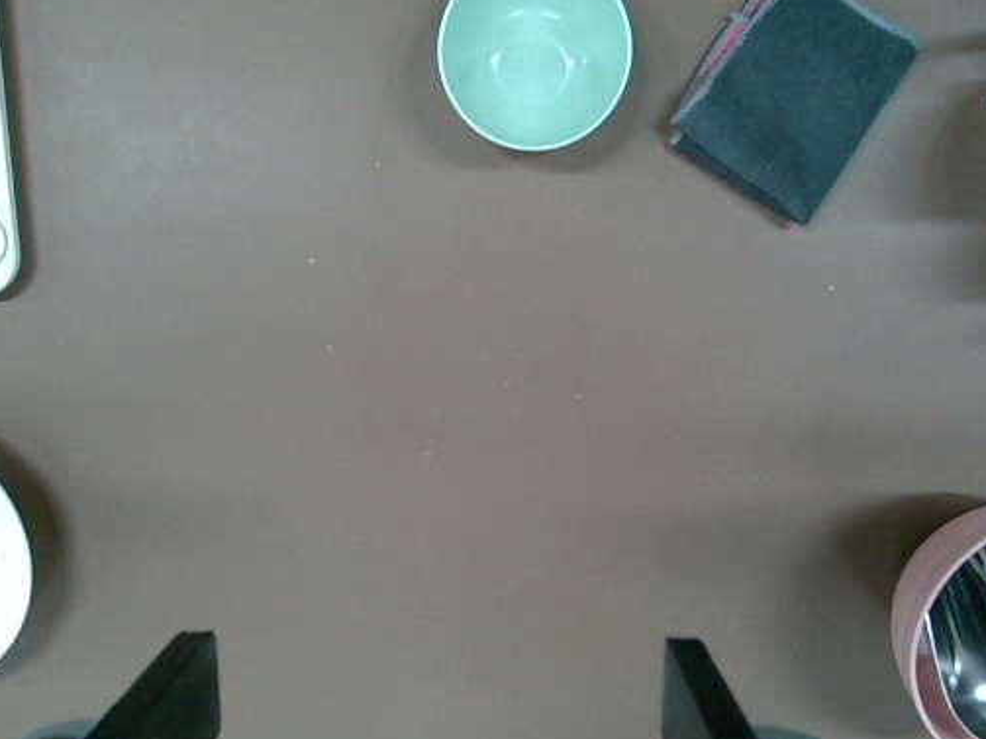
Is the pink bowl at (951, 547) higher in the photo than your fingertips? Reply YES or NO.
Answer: YES.
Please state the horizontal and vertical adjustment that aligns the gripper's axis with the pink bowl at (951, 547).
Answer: Right: 30.7 cm, down: 8.6 cm.
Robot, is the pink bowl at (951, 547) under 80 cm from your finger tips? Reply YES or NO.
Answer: YES.
